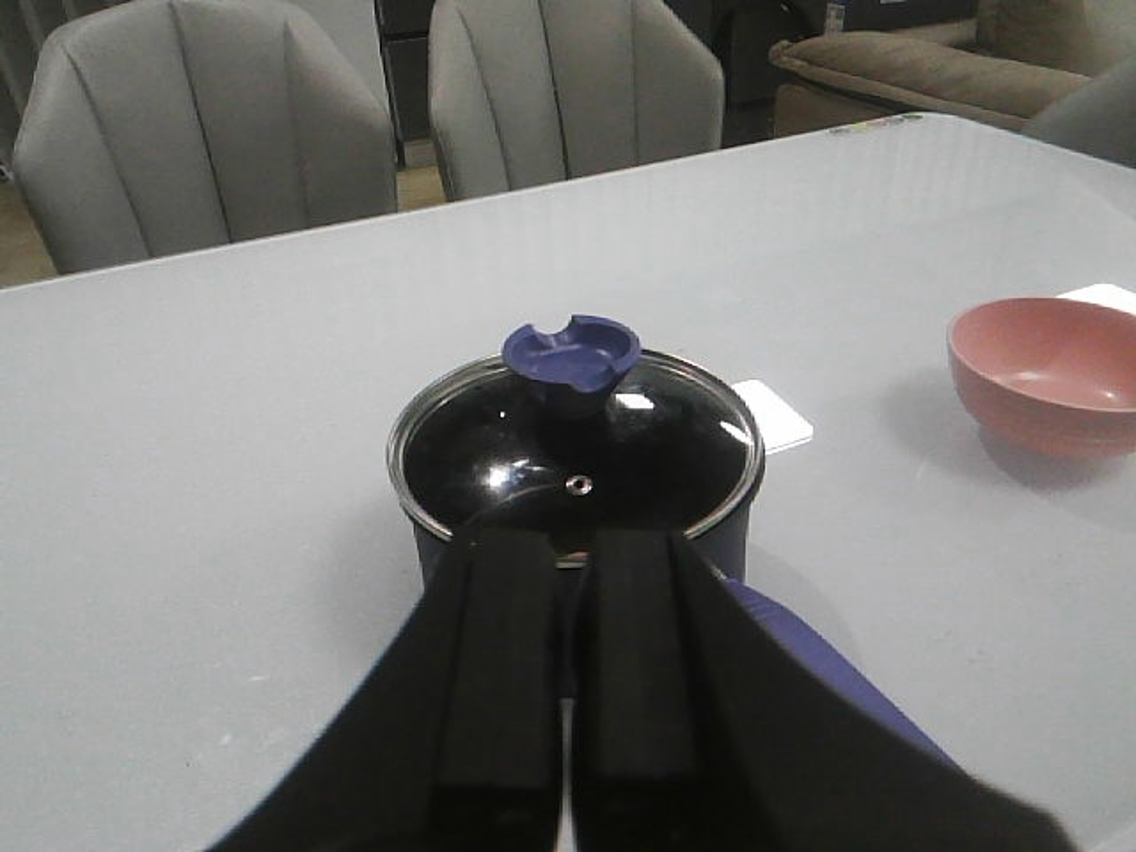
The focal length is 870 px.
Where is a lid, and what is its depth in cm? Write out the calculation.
Location: (668, 453)
Edge pixels: (389, 463), (761, 446)
Size in pixels = sqrt((761 - 389)^2 + (463 - 446)^2) = 372 px
Actual size: about 16.9 cm
Distance = focal length * actual size / size in pixels = 870 * 16.9 / 372 = 39.5 cm
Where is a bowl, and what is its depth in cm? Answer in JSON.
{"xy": [1042, 368], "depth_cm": 56.1}
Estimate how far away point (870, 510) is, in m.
0.483
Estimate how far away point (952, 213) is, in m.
0.841
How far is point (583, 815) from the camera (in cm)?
8.0
